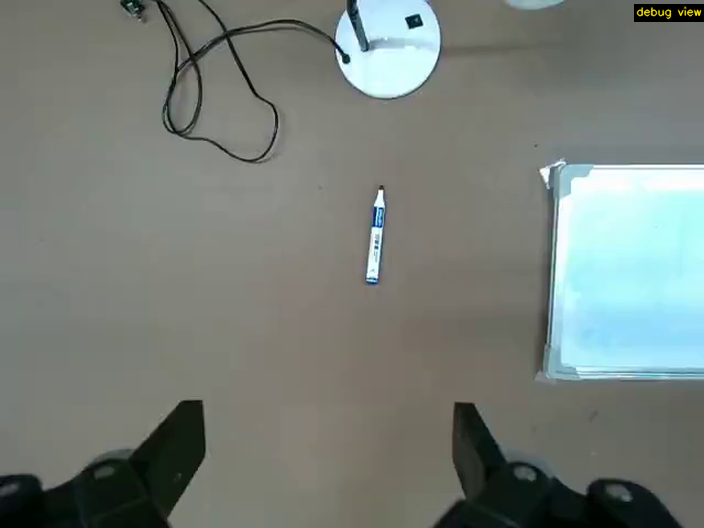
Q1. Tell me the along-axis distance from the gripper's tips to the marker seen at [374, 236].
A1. In the gripper's forward direction, the gap from the tips to the marker seen at [374, 236] measures 44.2cm.

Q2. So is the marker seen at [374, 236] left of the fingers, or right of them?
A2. The side of the gripper that the marker seen at [374, 236] is on is the right.

